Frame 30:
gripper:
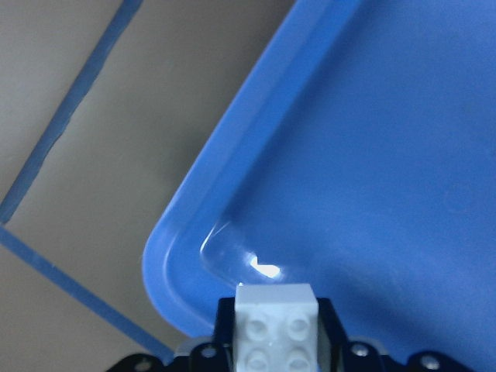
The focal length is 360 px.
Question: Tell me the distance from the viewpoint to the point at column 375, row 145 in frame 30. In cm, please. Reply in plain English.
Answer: Measured from the camera, the point at column 375, row 145 in frame 30 is 20.2 centimeters away.

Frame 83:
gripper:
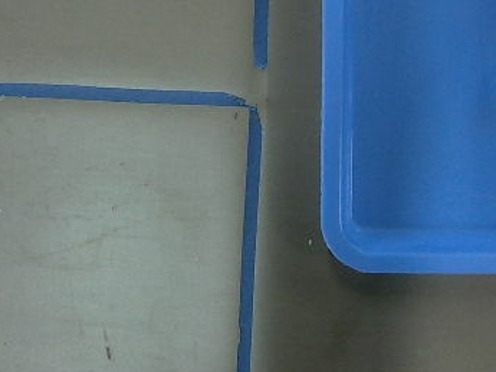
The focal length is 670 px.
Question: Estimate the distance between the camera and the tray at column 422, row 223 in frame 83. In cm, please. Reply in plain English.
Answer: The distance between the camera and the tray at column 422, row 223 in frame 83 comes out to 49.1 centimeters.

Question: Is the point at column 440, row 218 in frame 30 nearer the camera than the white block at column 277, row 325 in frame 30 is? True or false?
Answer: false

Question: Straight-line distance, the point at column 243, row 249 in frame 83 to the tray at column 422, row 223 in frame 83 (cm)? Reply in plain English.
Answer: As the crow flies, the point at column 243, row 249 in frame 83 to the tray at column 422, row 223 in frame 83 is 13.3 centimeters.

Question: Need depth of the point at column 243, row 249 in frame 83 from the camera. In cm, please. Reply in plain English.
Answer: The picture puts the point at column 243, row 249 in frame 83 at a depth of 49.6 centimeters.

